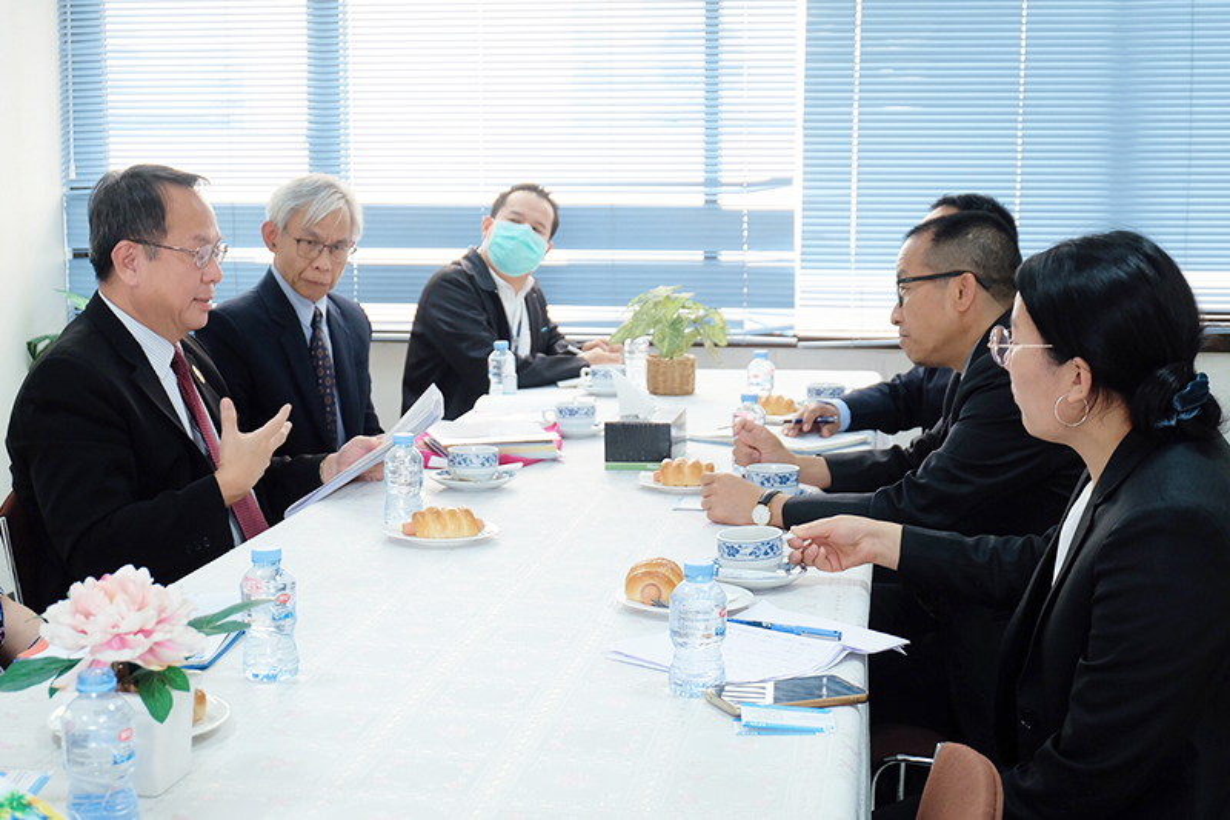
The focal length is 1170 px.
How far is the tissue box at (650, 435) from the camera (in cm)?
255.1
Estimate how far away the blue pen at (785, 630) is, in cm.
150.4
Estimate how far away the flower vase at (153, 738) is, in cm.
106.2
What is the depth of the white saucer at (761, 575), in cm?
172.1
